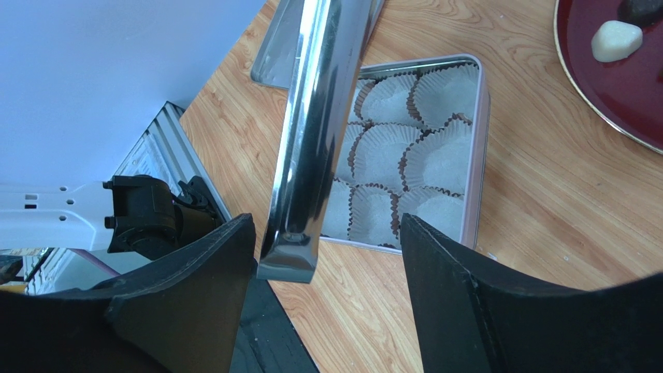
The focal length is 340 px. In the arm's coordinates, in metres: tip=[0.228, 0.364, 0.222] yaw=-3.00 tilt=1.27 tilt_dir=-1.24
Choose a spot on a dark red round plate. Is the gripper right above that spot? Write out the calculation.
Dark red round plate: pixel (618, 86)
Going straight down, the gripper lands at: (325, 223)
Error right in the picture ≈ 0.162 m
Error up in the picture ≈ 0.131 m
Picture right, in the arm's axes = (cos(yaw), sin(yaw)) = (cos(-3.00), sin(-3.00)) = (-0.990, -0.141)
Picture up, in the arm's axes = (-sin(yaw), cos(yaw)) = (0.141, -0.990)
Move = error right × picture right + error up × picture up = 0.162 × (-0.990, -0.141) + 0.131 × (0.141, -0.990) = (-0.142, -0.153) m
Target = tip + move = (0.228, 0.364) + (-0.142, -0.153) = (0.086, 0.211) m
Length of the move = √((-0.142)² + (-0.153)²) = 0.209 m
Lined up (within 0.02 m)? 0.209 ≥ 0.02, so no
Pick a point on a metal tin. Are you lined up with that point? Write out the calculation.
Metal tin: pixel (378, 71)
Going straight down, the gripper lands at: (325, 223)
Error right in the picture ≈ -0.029 m (measured in the arm's xy plane; from this camera angle, the point appears right of the landing spot)
Error up in the picture ≈ 0.196 m
Picture right, in the arm's axes = (cos(yaw), sin(yaw)) = (cos(-3.00), sin(-3.00)) = (-0.990, -0.141)
Picture up, in the arm's axes = (-sin(yaw), cos(yaw)) = (0.141, -0.990)
Move = error right × picture right + error up × picture up = -0.029 × (-0.990, -0.141) + 0.196 × (0.141, -0.990) = (0.056, -0.190) m
Target = tip + move = (0.228, 0.364) + (0.056, -0.190) = (0.284, 0.174) m
Length of the move = √(0.056² + (-0.190)²) = 0.198 m
Lined up (within 0.02 m)? 0.198 ≥ 0.02, so no
